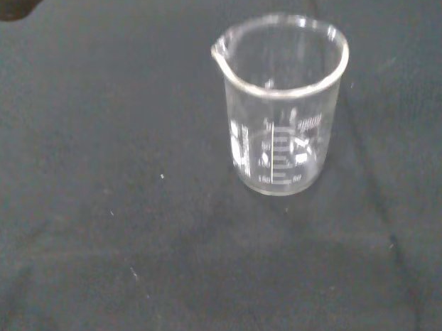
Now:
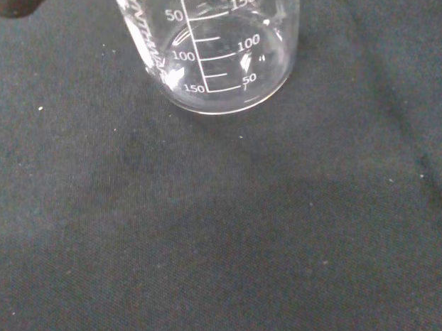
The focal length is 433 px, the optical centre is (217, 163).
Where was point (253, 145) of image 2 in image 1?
[293, 215]
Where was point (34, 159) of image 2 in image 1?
[158, 207]
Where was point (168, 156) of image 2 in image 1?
[241, 215]
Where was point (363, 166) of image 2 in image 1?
[358, 236]
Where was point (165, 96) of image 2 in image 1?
[241, 179]
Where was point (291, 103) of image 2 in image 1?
[318, 193]
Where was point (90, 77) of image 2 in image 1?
[193, 161]
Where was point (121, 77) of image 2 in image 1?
[213, 163]
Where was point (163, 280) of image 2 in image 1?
[237, 287]
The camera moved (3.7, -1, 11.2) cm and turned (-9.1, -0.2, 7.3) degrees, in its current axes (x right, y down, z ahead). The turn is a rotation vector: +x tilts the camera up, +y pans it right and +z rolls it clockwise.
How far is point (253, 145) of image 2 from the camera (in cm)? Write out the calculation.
Match in image 1: (293, 215)
Lens distortion: small
Corrected for the turn = (293, 215) rotated by (9.1, 0.2, -7.3) degrees = (296, 136)
Shift in x = 296 - 253 = 43 px
Pixels from centre = 296 - 217 = 79 px
Depth = (focal length × move right - pixels from centre × move ahead) / shift = (433 × 3.7 - 79 × 11.2) / 43 = (1602.1 - 884.8) / 43 = 717.3 / 43 = 16.7 cm
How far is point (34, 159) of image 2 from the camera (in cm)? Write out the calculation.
Match in image 1: (158, 207)
Lens distortion: small
Corrected for the turn = (158, 207) rotated by (9.1, 0.2, -7.3) degrees = (161, 145)
Shift in x = 161 - 34 = 127 px
Pixels from centre = 161 - 217 = -56 px
Depth = (focal length × move right - pixels from centre × move ahead) / shift = (433 × 3.7 - (-56) × 11.2) / 127 = (1602.1 - (-627.2)) / 127 = 2229.3 / 127 = 17.6 cm
